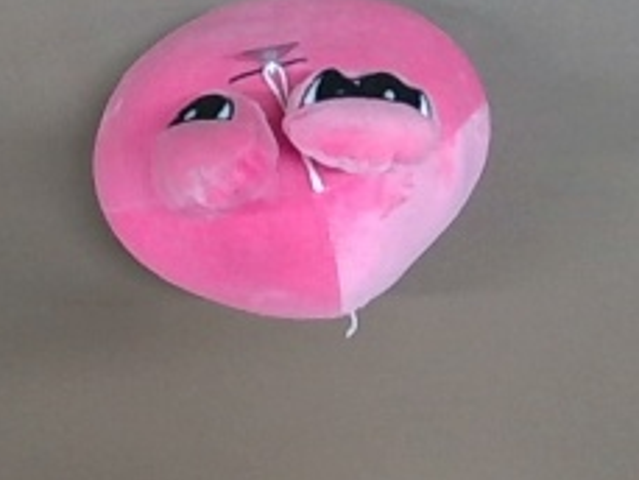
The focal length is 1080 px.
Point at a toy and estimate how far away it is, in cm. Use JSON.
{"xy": [291, 146], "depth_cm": 42.5}
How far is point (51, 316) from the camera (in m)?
0.615
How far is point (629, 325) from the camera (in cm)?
60.5
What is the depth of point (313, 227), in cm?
44.3
